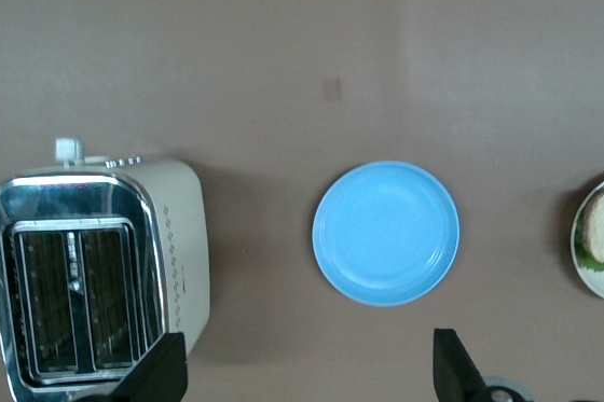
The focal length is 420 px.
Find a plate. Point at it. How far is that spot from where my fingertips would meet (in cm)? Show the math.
Where the fingertips would meet: at (312, 340), depth ≈ 16.4 cm
Plate: at (386, 225), depth ≈ 57.3 cm
Forward = object depth − fingertip depth = 57.3 − 16.4 = 40.9 cm
Right of the fingertips ≈ 7.6 cm
Down from the fingertips ≈ -0.3 cm
Total distance = √(forward² + right² + down²) = √(40.9² + 7.6² + (-0.3)²) = 41.6 cm
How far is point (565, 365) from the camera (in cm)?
62.5
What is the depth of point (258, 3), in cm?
53.2
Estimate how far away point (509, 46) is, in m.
0.56
